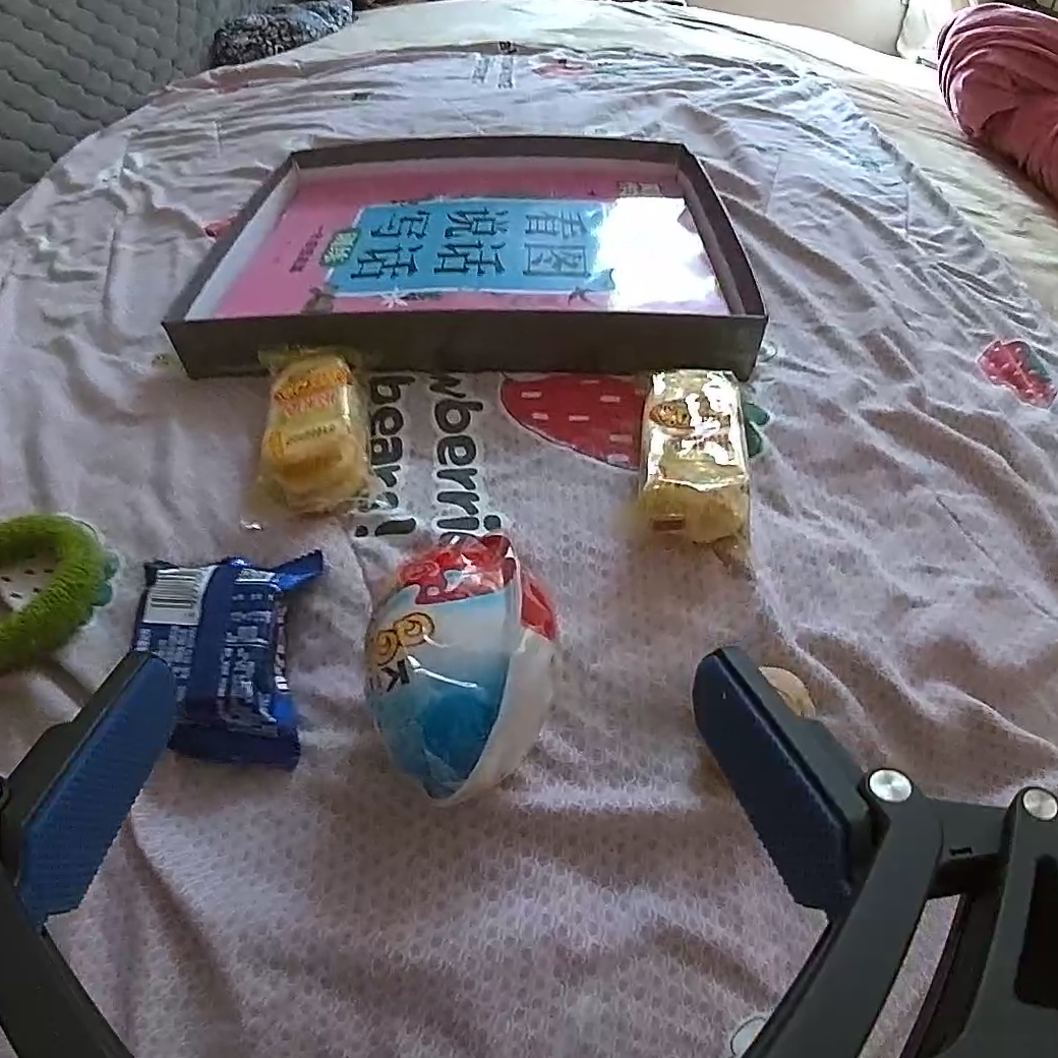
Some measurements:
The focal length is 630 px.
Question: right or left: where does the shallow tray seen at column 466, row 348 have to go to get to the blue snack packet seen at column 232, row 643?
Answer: Left.

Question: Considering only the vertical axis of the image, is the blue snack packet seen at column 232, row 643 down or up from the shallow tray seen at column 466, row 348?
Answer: Down.

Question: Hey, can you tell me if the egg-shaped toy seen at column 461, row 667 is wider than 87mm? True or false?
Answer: False.

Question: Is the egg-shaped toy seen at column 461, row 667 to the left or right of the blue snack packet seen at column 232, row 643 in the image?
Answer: Right.

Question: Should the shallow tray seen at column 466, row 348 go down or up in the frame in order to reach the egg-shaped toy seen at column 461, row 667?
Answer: Down.

